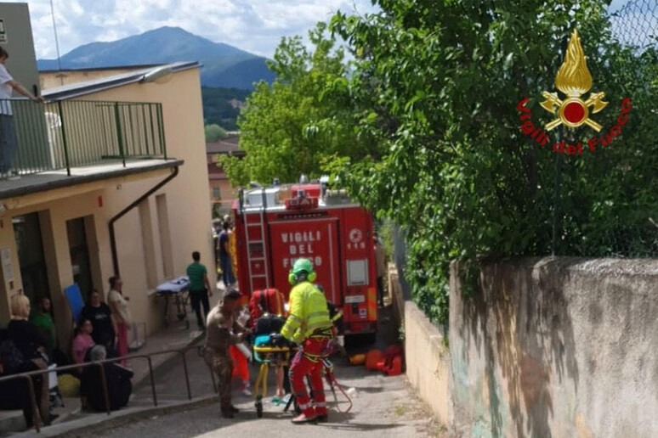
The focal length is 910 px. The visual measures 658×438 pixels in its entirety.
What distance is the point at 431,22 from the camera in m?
6.50

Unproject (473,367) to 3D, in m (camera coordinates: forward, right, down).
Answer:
(7.46, 1.19, 1.22)

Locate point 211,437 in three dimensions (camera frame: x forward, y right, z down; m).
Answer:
(9.34, -1.21, 2.25)

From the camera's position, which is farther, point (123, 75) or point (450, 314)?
point (123, 75)

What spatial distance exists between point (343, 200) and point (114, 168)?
12.0 ft

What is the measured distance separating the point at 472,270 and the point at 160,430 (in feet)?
14.5

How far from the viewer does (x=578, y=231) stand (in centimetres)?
601

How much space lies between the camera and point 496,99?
6.40 meters

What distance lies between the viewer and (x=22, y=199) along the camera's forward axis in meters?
10.4

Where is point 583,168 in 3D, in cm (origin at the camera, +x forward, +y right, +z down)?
(624, 175, -35)

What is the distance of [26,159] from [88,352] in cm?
257

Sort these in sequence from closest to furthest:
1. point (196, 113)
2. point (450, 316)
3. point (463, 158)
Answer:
1. point (463, 158)
2. point (450, 316)
3. point (196, 113)

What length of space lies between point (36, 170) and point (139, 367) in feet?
12.4

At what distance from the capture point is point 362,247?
47.7ft

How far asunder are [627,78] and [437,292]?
369 centimetres

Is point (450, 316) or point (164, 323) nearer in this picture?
point (450, 316)

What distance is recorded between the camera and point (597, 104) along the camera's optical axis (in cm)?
546

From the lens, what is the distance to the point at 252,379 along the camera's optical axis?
13609 mm

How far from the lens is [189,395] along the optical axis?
37.7 ft

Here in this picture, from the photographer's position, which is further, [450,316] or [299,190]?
[299,190]

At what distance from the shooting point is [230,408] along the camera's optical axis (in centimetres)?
1052

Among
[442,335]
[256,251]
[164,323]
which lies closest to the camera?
[442,335]

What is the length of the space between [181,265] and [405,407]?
10555 mm
